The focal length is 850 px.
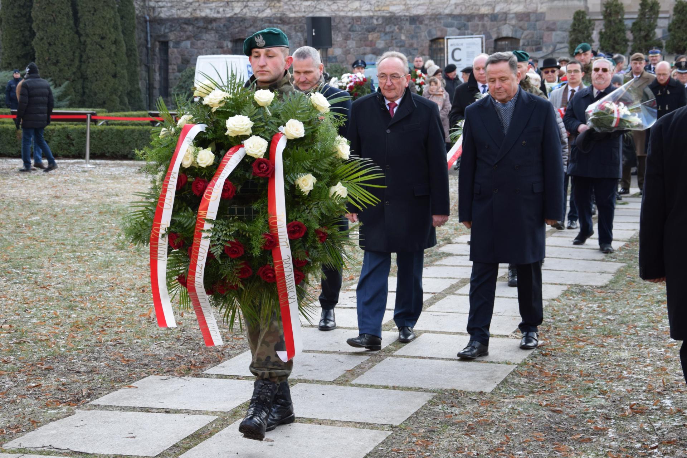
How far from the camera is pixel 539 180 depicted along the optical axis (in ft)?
17.3

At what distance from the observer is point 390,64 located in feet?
17.5

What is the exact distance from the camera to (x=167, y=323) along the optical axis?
12.2 ft

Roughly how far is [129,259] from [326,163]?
5155 millimetres

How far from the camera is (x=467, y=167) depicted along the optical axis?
5.40 metres

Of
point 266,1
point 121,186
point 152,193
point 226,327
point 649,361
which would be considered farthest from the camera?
point 266,1

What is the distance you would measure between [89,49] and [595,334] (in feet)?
72.6

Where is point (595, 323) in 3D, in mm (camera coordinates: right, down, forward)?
(1786, 672, 6027)

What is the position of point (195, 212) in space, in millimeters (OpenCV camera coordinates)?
(-620, -71, 3578)

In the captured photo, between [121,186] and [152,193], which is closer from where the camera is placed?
[152,193]

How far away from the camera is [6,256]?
27.2 feet

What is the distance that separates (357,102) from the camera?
5.61 metres

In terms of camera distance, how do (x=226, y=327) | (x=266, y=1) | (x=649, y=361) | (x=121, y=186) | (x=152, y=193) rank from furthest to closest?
(x=266, y=1) > (x=121, y=186) > (x=226, y=327) > (x=649, y=361) > (x=152, y=193)

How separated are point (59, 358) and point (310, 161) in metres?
2.53

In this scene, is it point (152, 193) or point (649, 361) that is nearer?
point (152, 193)

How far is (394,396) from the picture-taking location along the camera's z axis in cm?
443

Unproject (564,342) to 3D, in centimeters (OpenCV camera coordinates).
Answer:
(144, 74, 557)

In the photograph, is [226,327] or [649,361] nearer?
[649,361]

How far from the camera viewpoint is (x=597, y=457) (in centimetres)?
364

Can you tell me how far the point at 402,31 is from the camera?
2770cm

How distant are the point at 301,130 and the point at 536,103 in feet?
7.44

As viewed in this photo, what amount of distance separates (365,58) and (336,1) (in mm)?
2091

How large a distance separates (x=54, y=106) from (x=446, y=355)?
69.0 ft
